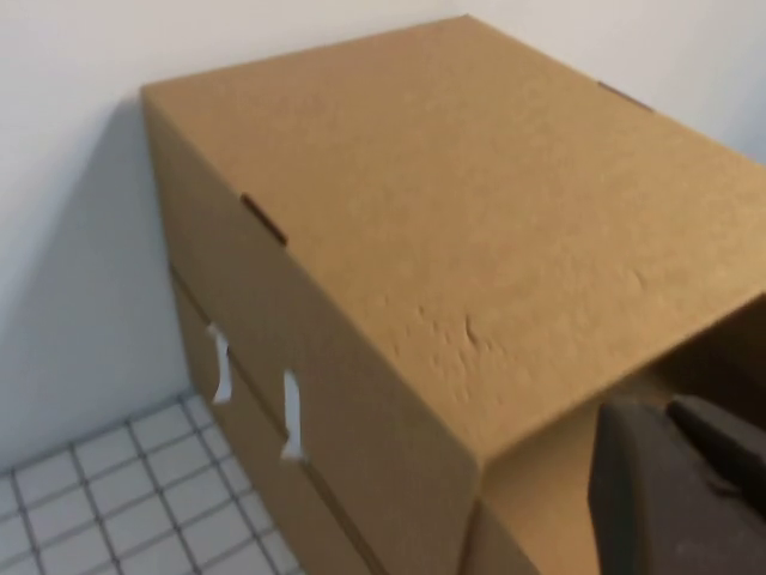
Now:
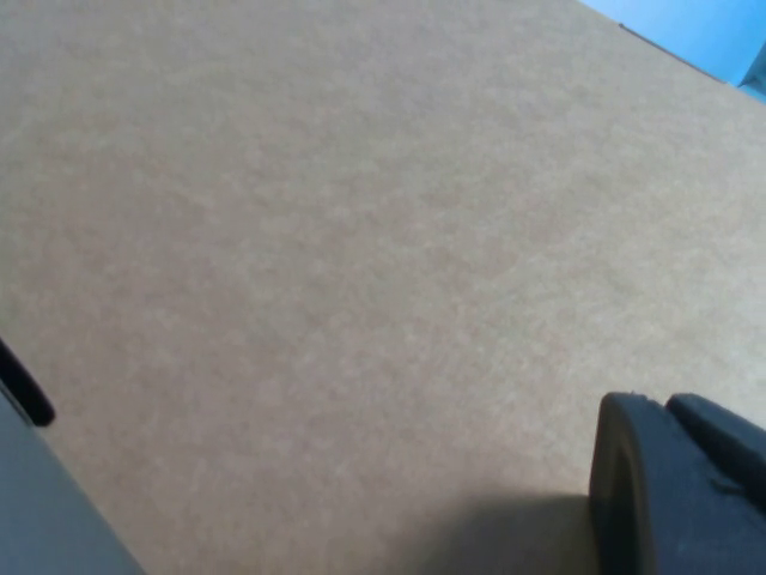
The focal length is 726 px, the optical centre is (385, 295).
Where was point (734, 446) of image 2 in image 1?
on the gripper
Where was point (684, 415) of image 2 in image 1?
on the gripper
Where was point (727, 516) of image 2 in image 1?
on the gripper
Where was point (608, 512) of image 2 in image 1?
on the gripper
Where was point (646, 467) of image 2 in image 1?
on the gripper
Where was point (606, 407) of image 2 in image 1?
on the gripper
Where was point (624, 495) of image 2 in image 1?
on the gripper
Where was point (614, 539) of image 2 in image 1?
on the gripper
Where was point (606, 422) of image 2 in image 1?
on the gripper
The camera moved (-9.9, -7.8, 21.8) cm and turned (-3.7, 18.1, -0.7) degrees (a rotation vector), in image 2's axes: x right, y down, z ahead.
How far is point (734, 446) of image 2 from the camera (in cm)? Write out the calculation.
Same point in image 1: it moves with the camera, so can't triangulate
Depth by eye: about 9.9 cm
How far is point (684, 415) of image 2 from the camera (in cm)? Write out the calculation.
Same point in image 1: it moves with the camera, so can't triangulate
Depth by eye: about 10.8 cm
